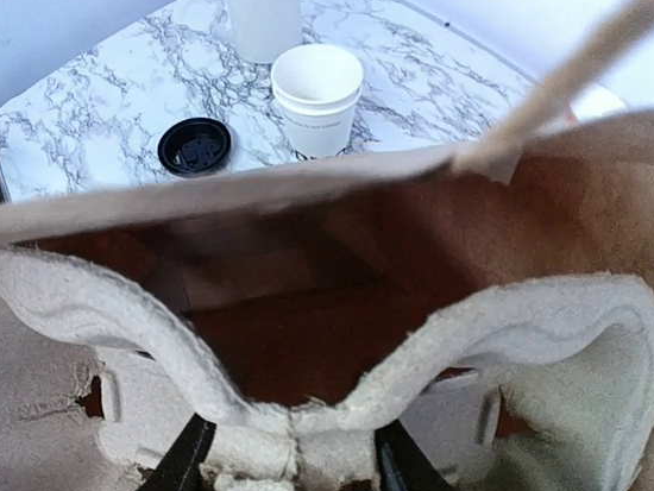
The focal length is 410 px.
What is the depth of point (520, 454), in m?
0.10
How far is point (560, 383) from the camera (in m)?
0.09
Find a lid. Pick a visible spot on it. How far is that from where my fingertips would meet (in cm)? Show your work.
Where the fingertips would meet: pixel (292, 416), depth: about 9.4 cm
Lid: pixel (195, 146), depth: about 50.1 cm
Ahead = object depth - fingertip depth = 50.1 - 9.4 = 40.7 cm
Right of the fingertips: about -11.6 cm
Down from the fingertips: about -12.9 cm
Straight-line distance = sqrt(ahead^2 + right^2 + down^2) = sqrt(40.7^2 + (-11.6)^2 + (-12.9)^2) = 44.2 cm
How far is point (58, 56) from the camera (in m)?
0.67
